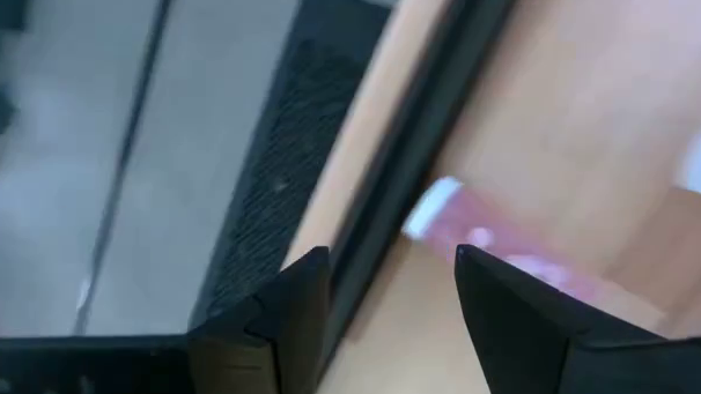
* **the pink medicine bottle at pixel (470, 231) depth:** 153 millimetres
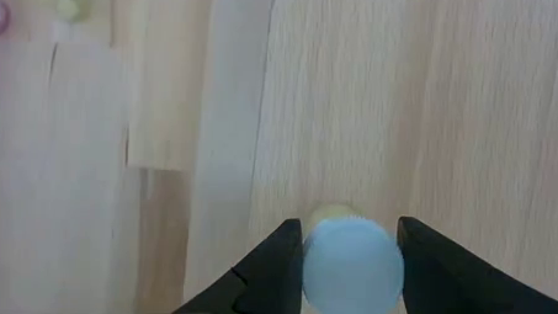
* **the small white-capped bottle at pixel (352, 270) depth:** 95 millimetres
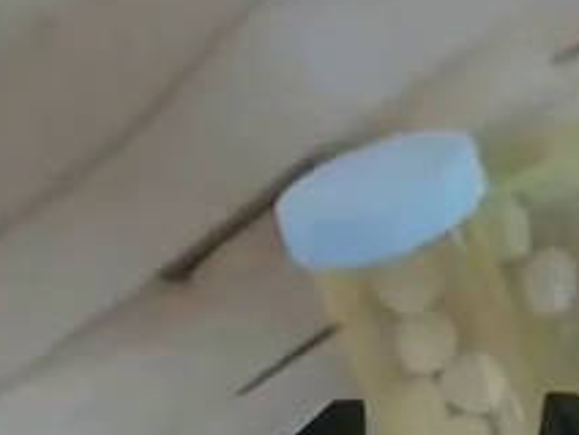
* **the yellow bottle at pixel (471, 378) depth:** 126 millimetres
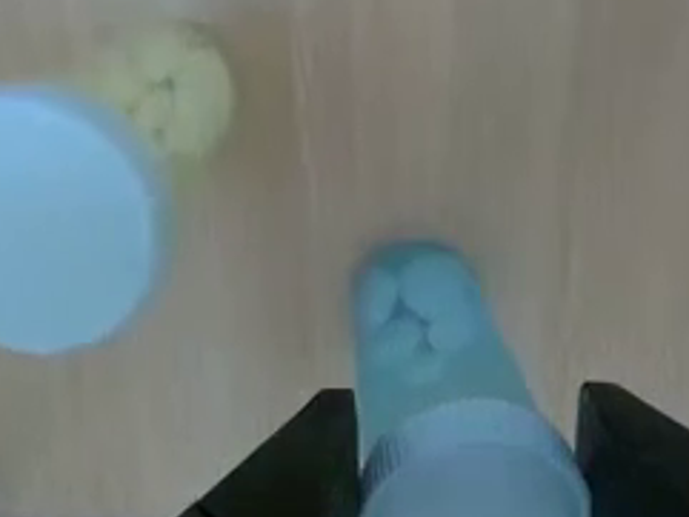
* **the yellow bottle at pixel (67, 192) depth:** 87 millimetres
